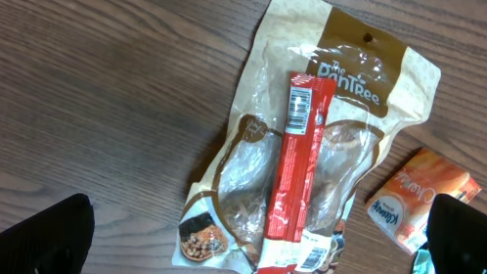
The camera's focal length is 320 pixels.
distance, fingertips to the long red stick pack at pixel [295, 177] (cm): 14.0
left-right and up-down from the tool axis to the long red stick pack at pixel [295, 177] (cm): 3.0 to the right, 8.0 down
